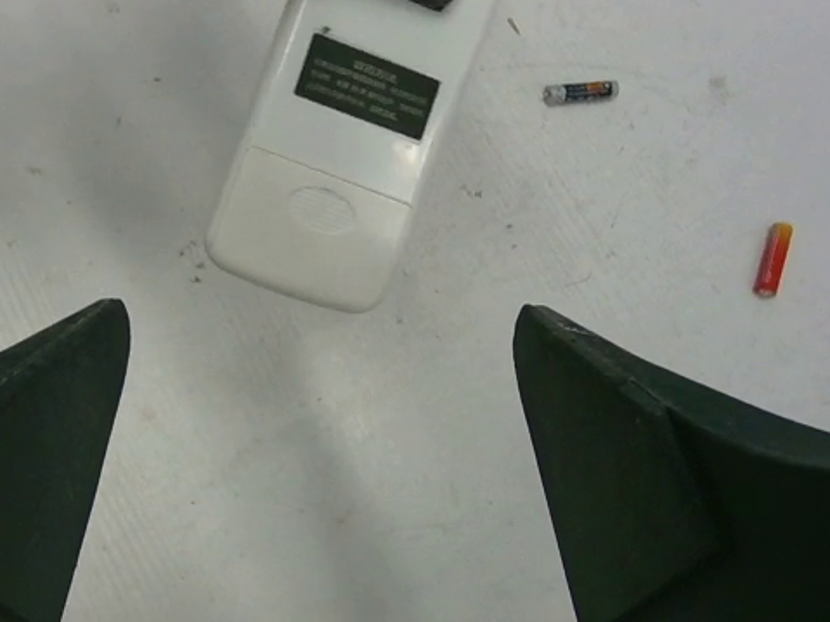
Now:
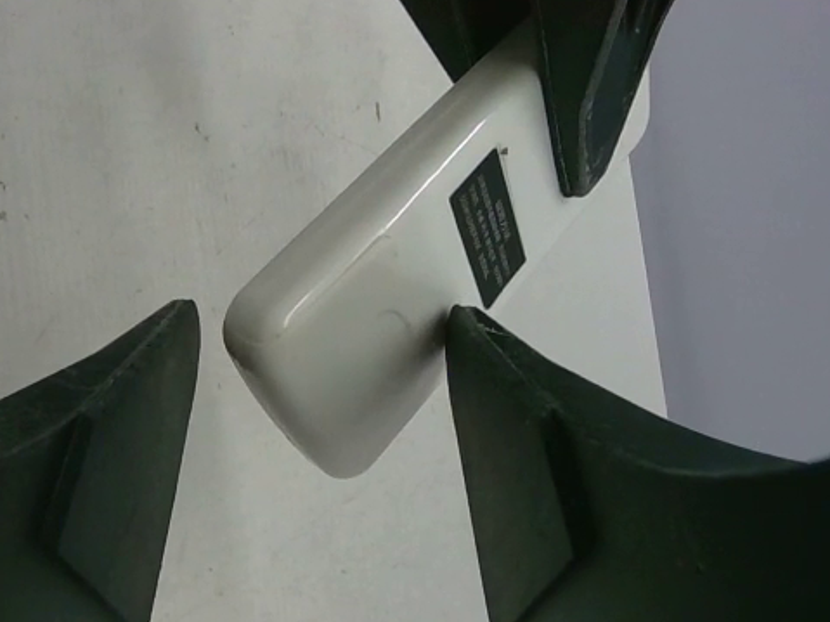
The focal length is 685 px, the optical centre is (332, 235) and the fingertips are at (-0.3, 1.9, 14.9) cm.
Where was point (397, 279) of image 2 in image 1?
[285, 164]
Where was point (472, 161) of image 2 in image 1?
[300, 57]
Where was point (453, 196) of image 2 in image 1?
[297, 89]
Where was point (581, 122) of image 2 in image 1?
out of view
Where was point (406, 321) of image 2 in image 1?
[320, 188]
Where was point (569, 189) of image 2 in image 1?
[433, 4]
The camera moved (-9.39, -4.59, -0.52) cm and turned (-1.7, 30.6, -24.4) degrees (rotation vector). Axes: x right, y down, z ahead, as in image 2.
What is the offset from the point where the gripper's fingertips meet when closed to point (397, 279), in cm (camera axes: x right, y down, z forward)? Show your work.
In image 1: (285, 164)
Lens distortion: small
With the camera's turn undone = (285, 164) rotated by (1.7, -30.6, 24.4) degrees = (-77, 24)
Shift in x = -77 - 397 = -474 px
Pixels from centre = -77 - 332 = -409 px
Depth = (focal length · move right - pixels from centre · move ahead) / shift = (685 · (-9.39) - (-409) · (-0.52)) / (-474) = (-6432.15 - 212.68) / (-474) = -6644.83 / (-474) = 14.0 cm
Right of the camera = (x - centre x) · depth / focal length = (397 - 332) · 14.0 / 685 = 1.3 cm
Down from the camera = (y - centre y) · depth / focal length = (279 - 235) · 14.0 / 685 = 0.9 cm
From the fingertips = (right, down, depth) - fingertips = (1.3, 0.9, 14.0) - (-0.3, 1.9, 14.9) = (1.6, -1.0, -0.9) cm
Would the fingertips close on that exact spot? maybe
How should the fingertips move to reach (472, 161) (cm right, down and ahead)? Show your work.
In image 1: (300, 57)
Lens distortion: small
With the camera's turn undone = (300, 57) rotated by (1.7, -30.6, 24.4) degrees = (-2, -77)
Shift in x = -2 - 472 = -474 px
Pixels from centre = -2 - 332 = -334 px
Depth = (focal length · move right - pixels from centre · move ahead) / shift = (685 · (-9.39) - (-334) · (-0.52)) / (-474) = (-6432.15 - 173.68) / (-474) = -6605.83 / (-474) = 13.9 cm
Right of the camera = (x - centre x) · depth / focal length = (472 - 332) · 13.9 / 685 = 2.8 cm
Down from the camera = (y - centre y) · depth / focal length = (161 - 235) · 13.9 / 685 = -1.5 cm
From the fingertips = (right, down, depth) - fingertips = (2.8, -1.5, 13.9) - (-0.3, 1.9, 14.9) = (3.1, -3.4, -1.0) cm
Would the fingertips close on that exact spot? no
